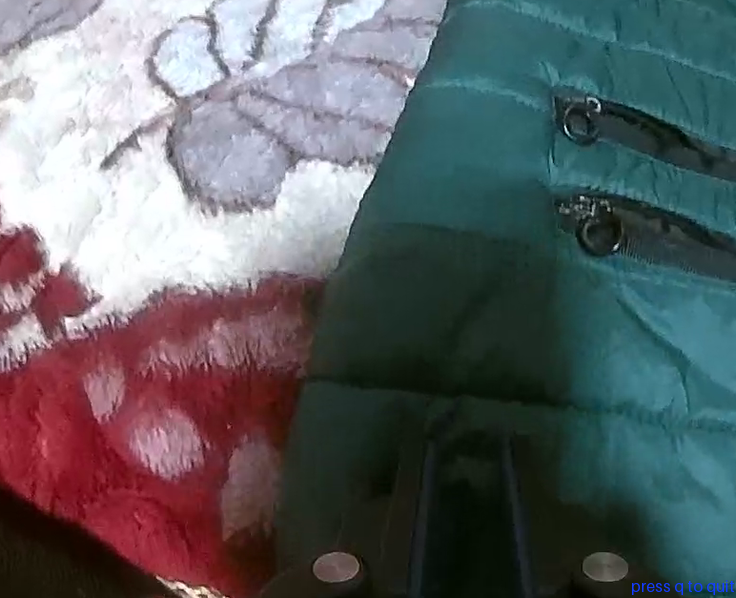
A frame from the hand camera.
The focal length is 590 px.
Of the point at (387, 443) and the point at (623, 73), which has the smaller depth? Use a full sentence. For the point at (387, 443) versus the point at (623, 73), closer to the camera is the point at (387, 443).
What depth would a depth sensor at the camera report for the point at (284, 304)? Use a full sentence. The point at (284, 304) appears at a camera distance of 16.5 cm.
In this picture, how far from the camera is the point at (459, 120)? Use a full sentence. Measured from the camera, the point at (459, 120) is 16.1 cm away.
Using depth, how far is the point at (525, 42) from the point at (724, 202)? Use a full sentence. A straight line from the point at (525, 42) to the point at (724, 202) would be 8.5 cm long.
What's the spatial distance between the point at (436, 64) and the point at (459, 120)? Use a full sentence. The Euclidean distance from the point at (436, 64) to the point at (459, 120) measures 2.8 cm.
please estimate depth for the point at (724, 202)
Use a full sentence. The range from the camera to the point at (724, 202) is 15.9 cm.
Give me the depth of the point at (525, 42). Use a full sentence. The distance between the lens and the point at (525, 42) is 18.1 cm.
